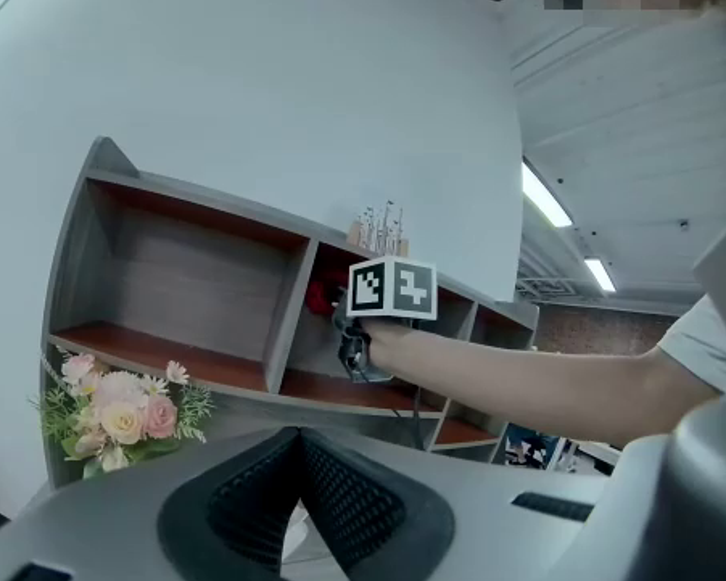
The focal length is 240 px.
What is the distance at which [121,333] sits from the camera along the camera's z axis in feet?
0.801

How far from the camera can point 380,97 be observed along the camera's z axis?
506mm

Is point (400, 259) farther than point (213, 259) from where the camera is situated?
No

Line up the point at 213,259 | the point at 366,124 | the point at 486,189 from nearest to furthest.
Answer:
the point at 213,259 < the point at 366,124 < the point at 486,189

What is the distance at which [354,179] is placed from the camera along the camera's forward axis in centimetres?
47.1

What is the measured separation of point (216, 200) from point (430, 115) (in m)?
0.599

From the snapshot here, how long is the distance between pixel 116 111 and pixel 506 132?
108.5cm

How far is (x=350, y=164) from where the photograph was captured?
46.6 centimetres

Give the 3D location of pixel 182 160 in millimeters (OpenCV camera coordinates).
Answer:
(-295, -235, 318)

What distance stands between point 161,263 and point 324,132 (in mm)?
392

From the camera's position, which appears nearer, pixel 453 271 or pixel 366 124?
pixel 366 124

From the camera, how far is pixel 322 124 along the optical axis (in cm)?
43.9

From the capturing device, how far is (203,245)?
0.335 metres

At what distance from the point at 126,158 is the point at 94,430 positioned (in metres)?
0.366

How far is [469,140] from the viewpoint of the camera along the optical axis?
64.4 cm

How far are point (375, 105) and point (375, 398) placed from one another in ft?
2.022

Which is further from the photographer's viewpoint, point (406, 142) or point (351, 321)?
point (406, 142)

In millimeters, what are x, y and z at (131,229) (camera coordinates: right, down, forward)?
(-363, -109, 275)

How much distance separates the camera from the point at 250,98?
37.0 cm

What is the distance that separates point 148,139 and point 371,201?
1.437 ft

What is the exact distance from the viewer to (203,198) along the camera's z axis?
0.235m

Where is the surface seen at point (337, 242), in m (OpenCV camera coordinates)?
(-0.032, -0.063, 0.311)

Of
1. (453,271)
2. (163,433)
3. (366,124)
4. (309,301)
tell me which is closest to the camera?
(163,433)
